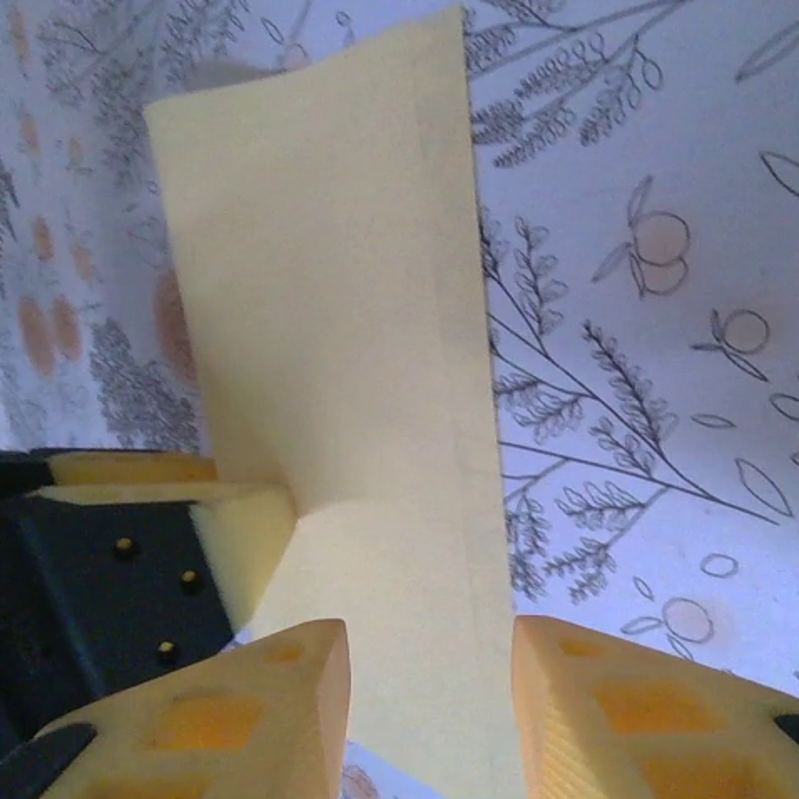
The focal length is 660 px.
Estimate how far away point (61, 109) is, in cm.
24.0
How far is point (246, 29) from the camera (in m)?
0.163
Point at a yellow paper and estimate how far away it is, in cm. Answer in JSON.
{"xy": [320, 183], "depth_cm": 15.8}
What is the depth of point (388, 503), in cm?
17.0
